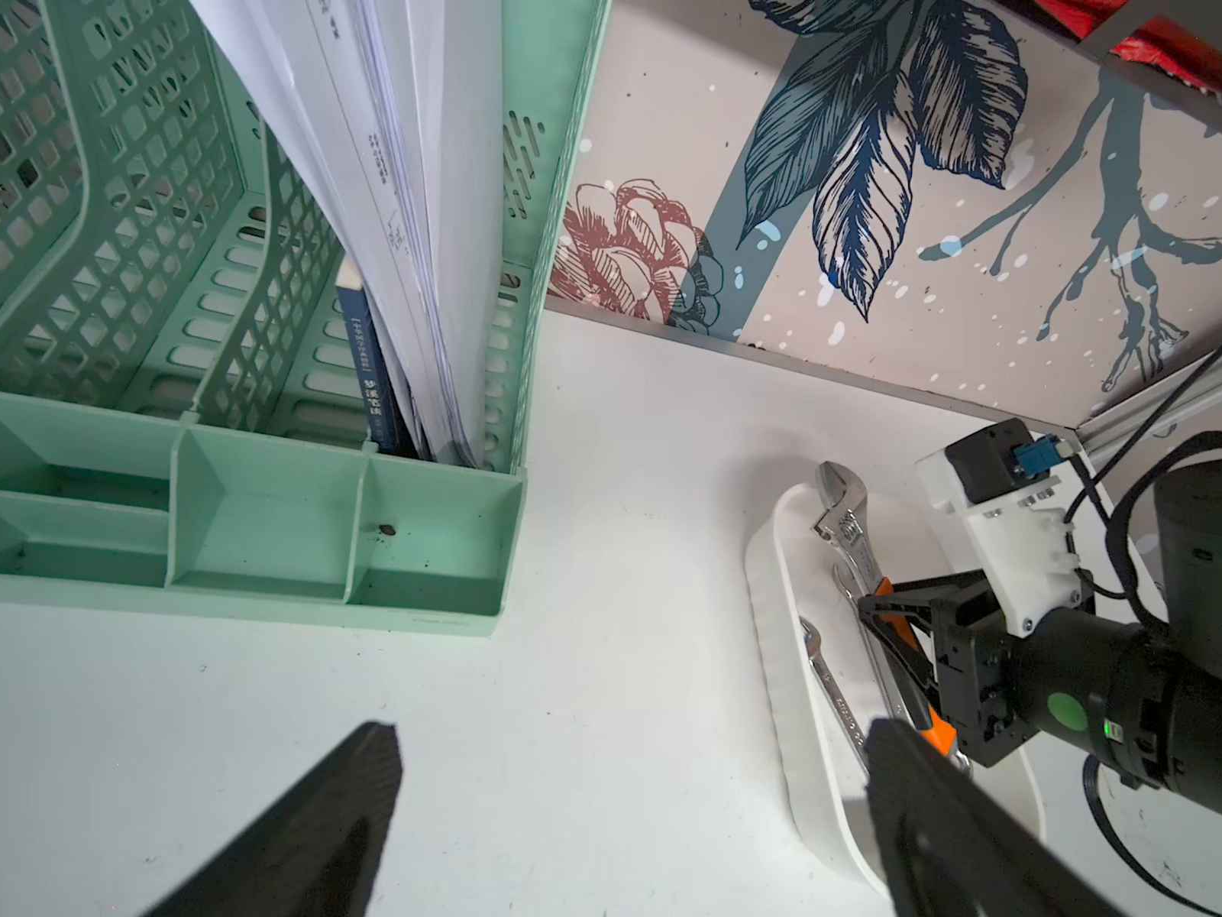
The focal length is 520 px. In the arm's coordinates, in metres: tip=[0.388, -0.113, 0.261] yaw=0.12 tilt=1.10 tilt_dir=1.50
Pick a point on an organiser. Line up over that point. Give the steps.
Organiser: pixel (147, 463)
Spot straight below the gripper: (480, 793)
Gap right in the image ≈ -0.199 m
Gap up in the image ≈ 0.135 m
Image right, in the arm's axes = (cos(yaw), sin(yaw)) = (cos(0.12), sin(0.12)) = (0.993, 0.120)
Image up, in the arm's axes = (-sin(yaw), cos(yaw)) = (-0.120, 0.993)
Move = gap right * image right + gap up * image up = -0.199 * (0.993, 0.120) + 0.135 * (-0.120, 0.993) = (-0.214, 0.110) m
Goal = tip + move = (0.388, -0.113) + (-0.214, 0.110) = (0.174, -0.003) m
Distance to move = sqrt((-0.214)^2 + 0.110^2) = 0.241 m
Lined up to begin with (within 0.02 m)? 0.241 >= 0.02, so no
